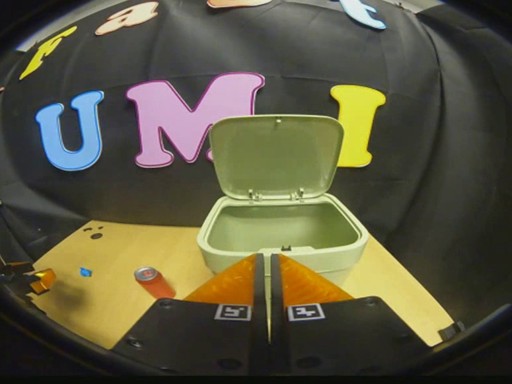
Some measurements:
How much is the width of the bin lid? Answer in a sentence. The width of the bin lid is 8.8 inches.
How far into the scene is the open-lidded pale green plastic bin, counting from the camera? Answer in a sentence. In this image, the depth of the open-lidded pale green plastic bin is roughly 15.7 inches.
